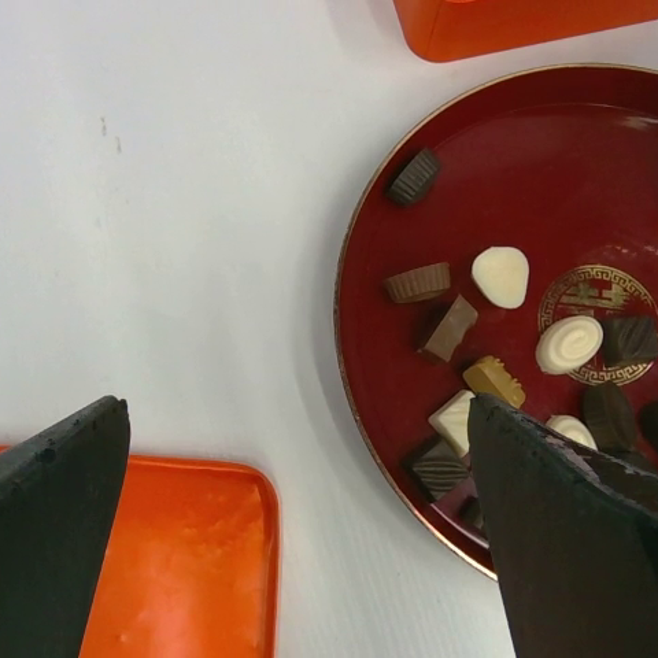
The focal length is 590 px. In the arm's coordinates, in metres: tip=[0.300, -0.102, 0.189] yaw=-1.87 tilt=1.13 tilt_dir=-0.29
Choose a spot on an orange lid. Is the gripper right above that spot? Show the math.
Orange lid: at (187, 586)
Going straight down, the gripper lands at: (309, 445)
Gap right in the image ≈ -0.064 m
Gap up in the image ≈ -0.071 m
Image right, in the arm's axes = (cos(yaw), sin(yaw)) = (cos(-1.87), sin(-1.87)) = (-0.295, -0.956)
Image up, in the arm's axes = (-sin(yaw), cos(yaw)) = (0.956, -0.295)
Move = gap right * image right + gap up * image up = -0.064 * (-0.295, -0.956) + (-0.071) * (0.956, -0.295) = (-0.049, 0.082) m
Target = tip + move = (0.300, -0.102) + (-0.049, 0.082) = (0.251, -0.020) m
Length of the move = sqrt((-0.049)^2 + 0.082^2) = 0.096 m
Lined up (within 0.02 m)? 0.096 >= 0.02, so no
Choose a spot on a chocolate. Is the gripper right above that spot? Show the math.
Chocolate: at (631, 343)
Going straight down, the gripper lands at: (309, 445)
Gap right in the image ≈ 0.173 m
Gap up in the image ≈ 0.050 m
Image right, in the arm's axes = (cos(yaw), sin(yaw)) = (cos(-1.87), sin(-1.87)) = (-0.295, -0.956)
Image up, in the arm's axes = (-sin(yaw), cos(yaw)) = (0.956, -0.295)
Move = gap right * image right + gap up * image up = 0.173 * (-0.295, -0.956) + 0.050 * (0.956, -0.295) = (-0.003, -0.180) m
Target = tip + move = (0.300, -0.102) + (-0.003, -0.180) = (0.297, -0.282) m
Length of the move = sqrt((-0.003)^2 + (-0.180)^2) = 0.180 m
Lined up (within 0.02 m)? 0.180 >= 0.02, so no
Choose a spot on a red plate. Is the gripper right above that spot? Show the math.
Red plate: at (562, 144)
Going straight down, the gripper lands at: (309, 445)
Gap right in the image ≈ 0.155 m
Gap up in the image ≈ 0.176 m
Image right, in the arm's axes = (cos(yaw), sin(yaw)) = (cos(-1.87), sin(-1.87)) = (-0.295, -0.956)
Image up, in the arm's axes = (-sin(yaw), cos(yaw)) = (0.956, -0.295)
Move = gap right * image right + gap up * image up = 0.155 * (-0.295, -0.956) + 0.176 * (0.956, -0.295) = (0.123, -0.200) m
Target = tip + move = (0.300, -0.102) + (0.123, -0.200) = (0.423, -0.302) m
Length of the move = sqrt(0.123^2 + (-0.200)^2) = 0.235 m
Lined up (within 0.02 m)? 0.235 >= 0.02, so no
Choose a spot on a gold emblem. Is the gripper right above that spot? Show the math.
Gold emblem: at (595, 291)
Going straight down, the gripper lands at: (309, 445)
Gap right in the image ≈ 0.164 m
Gap up in the image ≈ 0.083 m
Image right, in the arm's axes = (cos(yaw), sin(yaw)) = (cos(-1.87), sin(-1.87)) = (-0.295, -0.956)
Image up, in the arm's axes = (-sin(yaw), cos(yaw)) = (0.956, -0.295)
Move = gap right * image right + gap up * image up = 0.164 * (-0.295, -0.956) + 0.083 * (0.956, -0.295) = (0.031, -0.181) m
Target = tip + move = (0.300, -0.102) + (0.031, -0.181) = (0.331, -0.283) m
Length of the move = sqrt(0.031^2 + (-0.181)^2) = 0.184 m
Lined up (within 0.02 m)? 0.184 >= 0.02, so no
